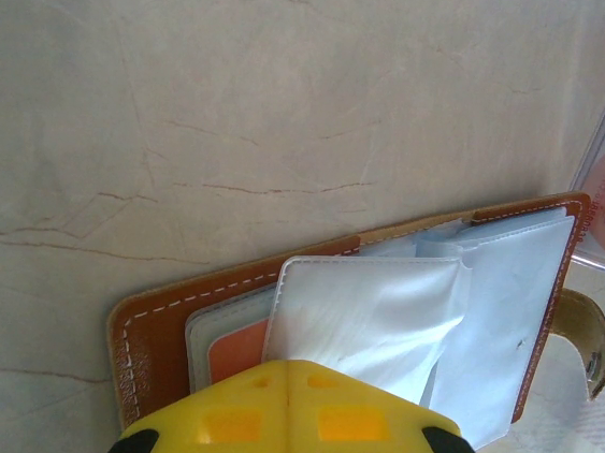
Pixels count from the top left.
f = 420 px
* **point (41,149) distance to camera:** 2 inches.
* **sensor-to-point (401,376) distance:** 4 inches.
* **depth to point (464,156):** 5 inches.
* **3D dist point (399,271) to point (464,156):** 2 inches.
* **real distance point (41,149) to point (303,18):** 2 inches.
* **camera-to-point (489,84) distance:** 5 inches.
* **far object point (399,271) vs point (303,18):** Point (399,271).
